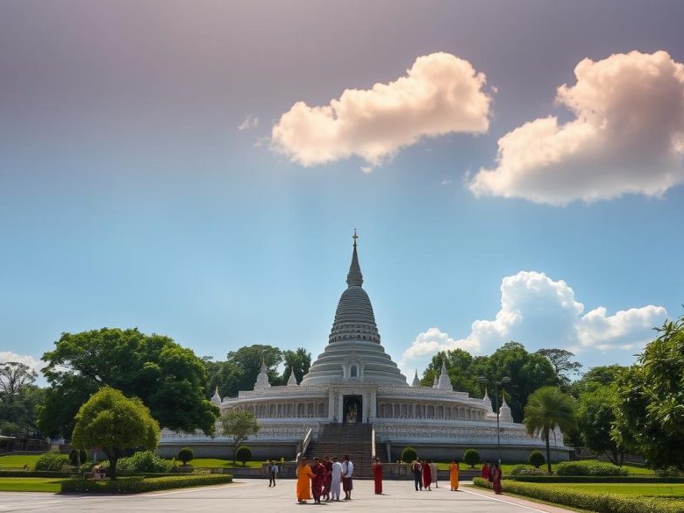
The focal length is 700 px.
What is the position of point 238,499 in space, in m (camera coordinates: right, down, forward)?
(-4.35, 10.16, 29.30)

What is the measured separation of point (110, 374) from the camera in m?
56.2

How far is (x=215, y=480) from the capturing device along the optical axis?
42476 mm

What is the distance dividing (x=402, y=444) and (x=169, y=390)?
24.9 m

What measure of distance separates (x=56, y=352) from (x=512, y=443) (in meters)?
44.2

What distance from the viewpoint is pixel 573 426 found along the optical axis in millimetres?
59665

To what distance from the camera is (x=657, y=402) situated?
3096 centimetres

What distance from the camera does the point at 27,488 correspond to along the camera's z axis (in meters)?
35.6

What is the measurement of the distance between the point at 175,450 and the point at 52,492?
1513 inches

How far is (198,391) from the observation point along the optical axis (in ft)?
190

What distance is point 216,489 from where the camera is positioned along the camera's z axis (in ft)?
123

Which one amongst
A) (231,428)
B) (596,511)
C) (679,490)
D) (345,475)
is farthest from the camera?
(231,428)

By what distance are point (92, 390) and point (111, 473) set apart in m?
18.7

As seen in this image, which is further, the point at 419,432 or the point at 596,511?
the point at 419,432

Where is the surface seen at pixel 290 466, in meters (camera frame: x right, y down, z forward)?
(-4.02, 16.38, 54.77)

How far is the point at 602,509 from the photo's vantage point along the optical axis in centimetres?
2561

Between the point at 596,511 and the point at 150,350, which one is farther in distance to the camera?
the point at 150,350

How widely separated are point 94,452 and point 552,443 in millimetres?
47318

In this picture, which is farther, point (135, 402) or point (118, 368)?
point (118, 368)

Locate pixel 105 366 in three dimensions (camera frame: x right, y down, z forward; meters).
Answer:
(-19.13, 8.94, 56.53)

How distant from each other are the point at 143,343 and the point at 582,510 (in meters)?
41.1

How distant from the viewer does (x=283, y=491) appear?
37.3 meters

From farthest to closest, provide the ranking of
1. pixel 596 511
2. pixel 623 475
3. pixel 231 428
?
pixel 231 428, pixel 623 475, pixel 596 511
